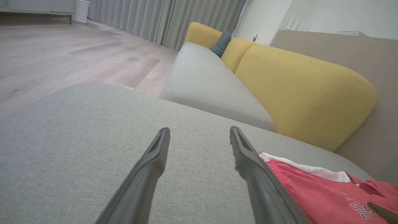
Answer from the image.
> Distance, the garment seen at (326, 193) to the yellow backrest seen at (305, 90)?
545 mm
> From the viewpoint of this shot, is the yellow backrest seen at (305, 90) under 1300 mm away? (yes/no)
yes
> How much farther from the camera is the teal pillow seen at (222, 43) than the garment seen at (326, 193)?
1992 mm
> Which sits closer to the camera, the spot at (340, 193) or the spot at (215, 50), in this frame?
the spot at (340, 193)
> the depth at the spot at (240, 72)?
1472 mm
